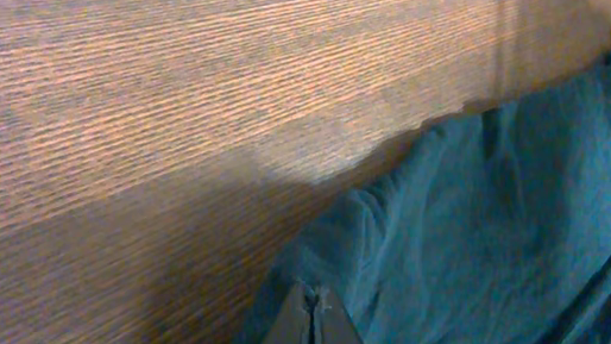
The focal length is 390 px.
From the lens, the dark fabric at [493, 248] is about 24.3 centimeters away.
A straight line from the spot at [194, 180] to the dark fabric at [493, 248] would be 19.1 centimeters long.
The picture puts the spot at [87, 220] at a depth of 14.2 centimeters.
